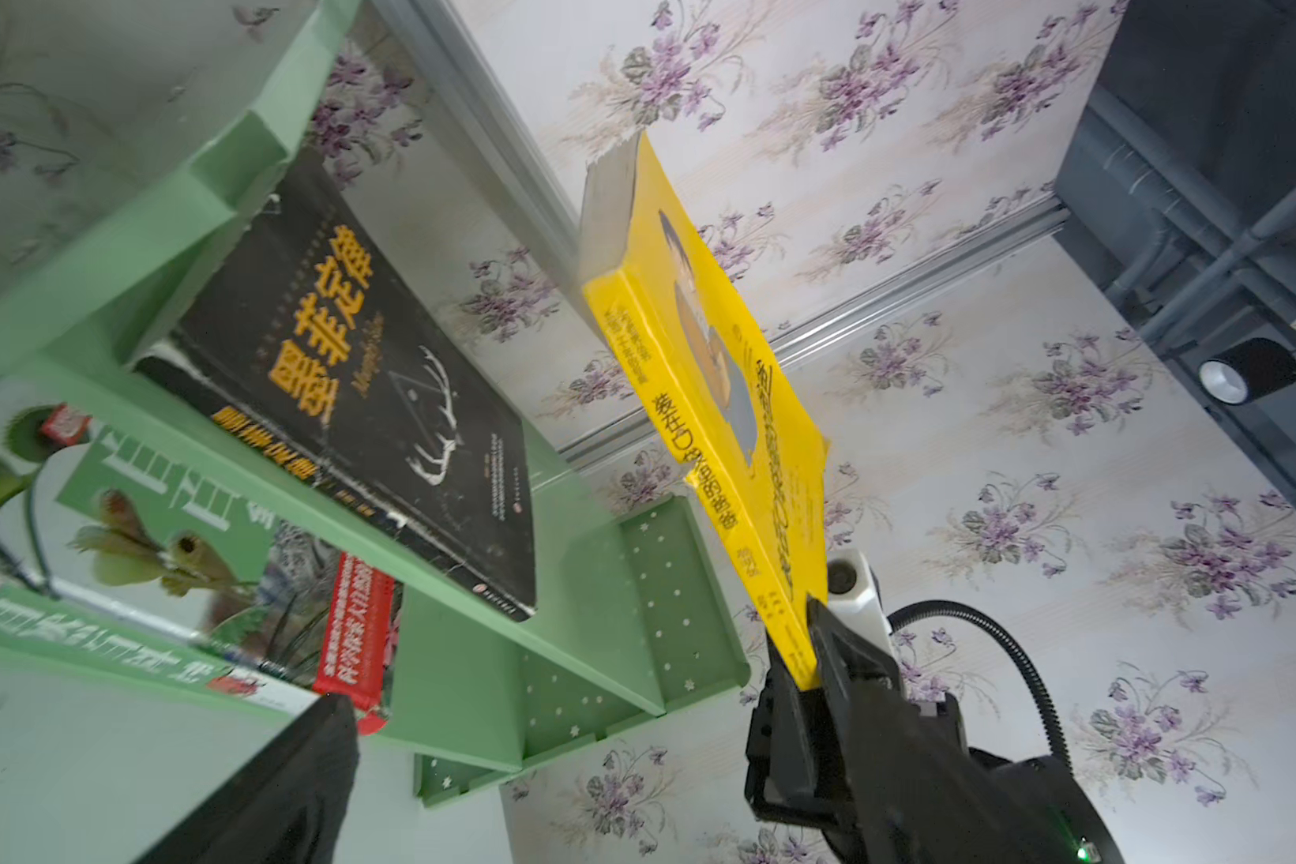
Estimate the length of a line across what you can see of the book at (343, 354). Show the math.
Actual size ≈ 20.2 cm
Opposite edges: (225, 260), (531, 505)
Size in pixels = sqrt((531 - 225)^2 + (505 - 260)^2) = 392 px
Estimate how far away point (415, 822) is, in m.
0.523
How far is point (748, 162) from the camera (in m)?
0.511
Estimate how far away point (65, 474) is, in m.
0.235
